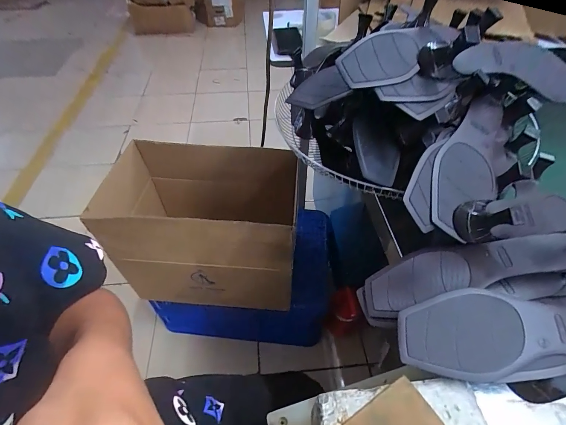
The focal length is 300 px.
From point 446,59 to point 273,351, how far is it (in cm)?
103.7

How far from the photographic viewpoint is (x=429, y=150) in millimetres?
382

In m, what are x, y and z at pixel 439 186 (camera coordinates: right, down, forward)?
(0.189, -0.031, 0.368)

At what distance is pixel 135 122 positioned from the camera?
209.9 cm

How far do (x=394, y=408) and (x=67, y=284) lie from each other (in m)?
0.32

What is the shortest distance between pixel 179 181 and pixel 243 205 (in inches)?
8.21

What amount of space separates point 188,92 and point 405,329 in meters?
2.29

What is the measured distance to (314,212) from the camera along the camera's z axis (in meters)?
1.14

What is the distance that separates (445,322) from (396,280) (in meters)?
0.07

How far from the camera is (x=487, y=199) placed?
364 millimetres

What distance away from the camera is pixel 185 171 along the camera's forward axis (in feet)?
2.90

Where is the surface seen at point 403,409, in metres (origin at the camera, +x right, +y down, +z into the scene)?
(0.110, 0.179, 0.276)

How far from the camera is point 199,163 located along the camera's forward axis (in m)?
0.85

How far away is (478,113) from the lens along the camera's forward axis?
1.320 feet

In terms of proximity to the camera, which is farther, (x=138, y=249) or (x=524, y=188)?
(x=138, y=249)

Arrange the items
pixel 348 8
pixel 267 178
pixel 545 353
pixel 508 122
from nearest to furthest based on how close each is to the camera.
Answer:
pixel 545 353
pixel 508 122
pixel 267 178
pixel 348 8

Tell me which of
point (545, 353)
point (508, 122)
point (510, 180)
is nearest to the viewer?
point (545, 353)

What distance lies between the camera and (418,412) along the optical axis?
0.902 feet

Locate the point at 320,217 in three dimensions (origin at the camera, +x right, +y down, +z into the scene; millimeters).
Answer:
(138, 19, 1107)

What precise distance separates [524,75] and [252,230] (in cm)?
50.6

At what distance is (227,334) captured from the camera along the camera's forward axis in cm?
110.7

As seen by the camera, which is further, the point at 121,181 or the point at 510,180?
the point at 121,181

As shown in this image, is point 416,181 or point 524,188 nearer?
point 416,181
